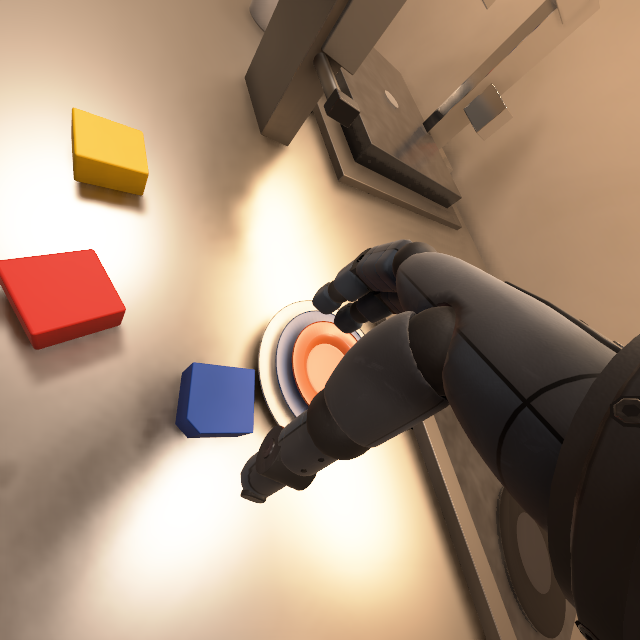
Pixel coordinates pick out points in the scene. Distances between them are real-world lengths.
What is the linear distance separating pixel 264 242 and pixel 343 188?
0.817 feet

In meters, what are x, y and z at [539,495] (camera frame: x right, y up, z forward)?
(0.035, -0.028, 0.047)

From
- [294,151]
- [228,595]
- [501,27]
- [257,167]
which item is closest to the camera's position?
[228,595]

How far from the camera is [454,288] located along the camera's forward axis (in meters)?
0.075

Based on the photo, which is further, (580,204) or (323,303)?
(580,204)

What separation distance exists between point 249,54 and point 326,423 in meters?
0.649

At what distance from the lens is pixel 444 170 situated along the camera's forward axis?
760 mm

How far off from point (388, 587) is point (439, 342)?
32.5cm

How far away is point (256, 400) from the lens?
0.872 feet

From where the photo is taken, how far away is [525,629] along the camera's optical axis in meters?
0.340

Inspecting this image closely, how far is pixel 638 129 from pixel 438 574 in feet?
3.162

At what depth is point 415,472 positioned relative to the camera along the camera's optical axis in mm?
357

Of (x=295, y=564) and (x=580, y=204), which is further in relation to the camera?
(x=580, y=204)

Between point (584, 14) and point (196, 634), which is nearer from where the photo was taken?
point (196, 634)

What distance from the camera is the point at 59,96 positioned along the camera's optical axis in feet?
0.858

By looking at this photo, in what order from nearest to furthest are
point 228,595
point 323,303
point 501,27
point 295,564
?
point 323,303
point 228,595
point 295,564
point 501,27

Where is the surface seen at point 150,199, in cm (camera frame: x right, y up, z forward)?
(-16.2, 11.5, 27.8)

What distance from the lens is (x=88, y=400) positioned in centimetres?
19.3

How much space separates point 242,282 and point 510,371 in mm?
285

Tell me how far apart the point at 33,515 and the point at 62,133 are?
0.950 ft

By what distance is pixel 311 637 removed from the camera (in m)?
0.220

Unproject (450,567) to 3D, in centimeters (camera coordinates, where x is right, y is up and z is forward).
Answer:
(14.9, -28.2, 33.3)

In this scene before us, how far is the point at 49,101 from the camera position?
254mm
